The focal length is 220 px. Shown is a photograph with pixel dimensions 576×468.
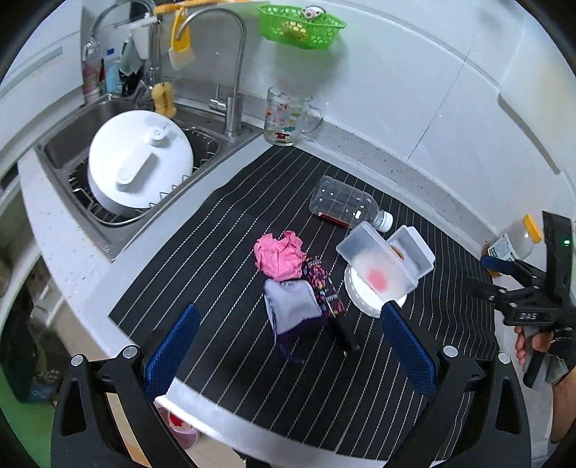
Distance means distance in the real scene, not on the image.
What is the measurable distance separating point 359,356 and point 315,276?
0.114 metres

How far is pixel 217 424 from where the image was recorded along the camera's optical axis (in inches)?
6.33

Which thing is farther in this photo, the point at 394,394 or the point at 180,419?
the point at 394,394

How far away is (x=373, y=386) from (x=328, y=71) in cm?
53.1

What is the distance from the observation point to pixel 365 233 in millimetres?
250

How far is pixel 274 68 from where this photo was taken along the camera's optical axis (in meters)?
0.374

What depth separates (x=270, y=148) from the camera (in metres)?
0.415

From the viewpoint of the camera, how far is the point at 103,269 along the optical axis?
0.698 ft

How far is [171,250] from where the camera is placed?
0.832ft

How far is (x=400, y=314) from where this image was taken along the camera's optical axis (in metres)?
0.093

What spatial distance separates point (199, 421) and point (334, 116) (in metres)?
0.551

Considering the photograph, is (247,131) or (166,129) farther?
(247,131)

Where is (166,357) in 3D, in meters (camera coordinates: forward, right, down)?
(0.069, -0.049, 0.045)

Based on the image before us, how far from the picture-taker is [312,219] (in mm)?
334

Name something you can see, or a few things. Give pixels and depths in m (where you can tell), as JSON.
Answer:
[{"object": "green plastic basket", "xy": [300, 26]}, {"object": "yellow sponge", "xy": [164, 98], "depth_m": 0.345}, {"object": "printed glass mug", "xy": [284, 117]}, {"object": "white domed lid", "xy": [140, 162], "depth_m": 0.291}, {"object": "curved tap", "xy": [234, 114], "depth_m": 0.382}, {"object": "striped black cloth", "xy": [251, 360], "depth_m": 0.209}]

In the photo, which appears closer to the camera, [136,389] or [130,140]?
[136,389]

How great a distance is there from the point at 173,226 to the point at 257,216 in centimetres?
12.0

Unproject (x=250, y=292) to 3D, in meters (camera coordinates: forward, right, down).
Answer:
(0.251, -0.047, 0.057)
